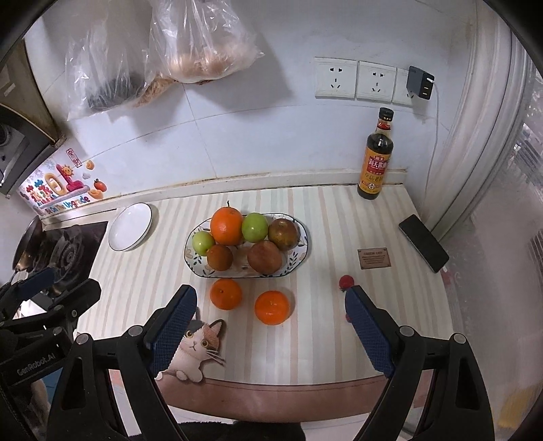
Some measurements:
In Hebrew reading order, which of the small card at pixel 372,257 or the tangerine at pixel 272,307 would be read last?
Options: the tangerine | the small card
the tangerine
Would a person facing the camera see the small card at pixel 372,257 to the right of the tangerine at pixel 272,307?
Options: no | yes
no
